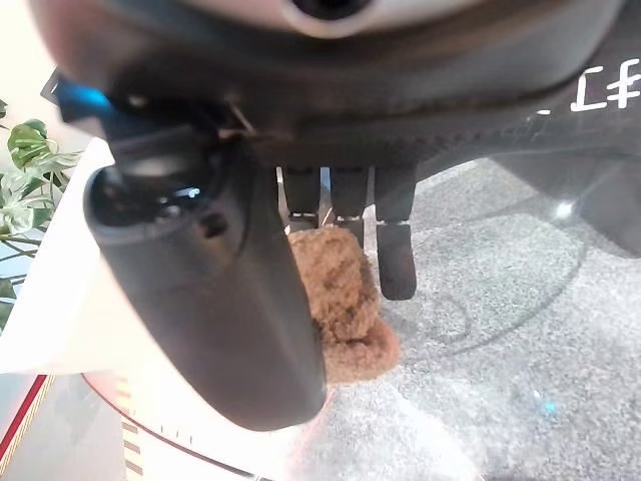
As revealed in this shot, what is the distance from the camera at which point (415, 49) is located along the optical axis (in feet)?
0.144

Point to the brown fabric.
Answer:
[345,301]

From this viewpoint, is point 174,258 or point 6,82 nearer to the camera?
point 174,258

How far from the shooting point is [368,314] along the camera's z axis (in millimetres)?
102

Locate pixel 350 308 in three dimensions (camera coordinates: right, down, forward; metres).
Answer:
(0.010, 0.019, 0.099)

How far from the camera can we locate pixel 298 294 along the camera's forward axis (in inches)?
2.91

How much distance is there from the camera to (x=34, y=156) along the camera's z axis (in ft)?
3.663

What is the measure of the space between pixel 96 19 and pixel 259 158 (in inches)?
1.18

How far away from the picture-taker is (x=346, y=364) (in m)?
0.095

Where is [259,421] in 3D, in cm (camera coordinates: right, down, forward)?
(-1.6, 4.7, 8.3)

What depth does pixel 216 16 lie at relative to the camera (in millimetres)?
39

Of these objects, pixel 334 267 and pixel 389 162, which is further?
pixel 334 267

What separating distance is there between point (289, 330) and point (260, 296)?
1.4 cm

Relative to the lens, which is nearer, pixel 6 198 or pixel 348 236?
pixel 348 236

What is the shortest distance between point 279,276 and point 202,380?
0.032m

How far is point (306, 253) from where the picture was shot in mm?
100

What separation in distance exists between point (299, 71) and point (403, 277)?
3.81 inches

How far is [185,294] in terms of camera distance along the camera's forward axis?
56 mm
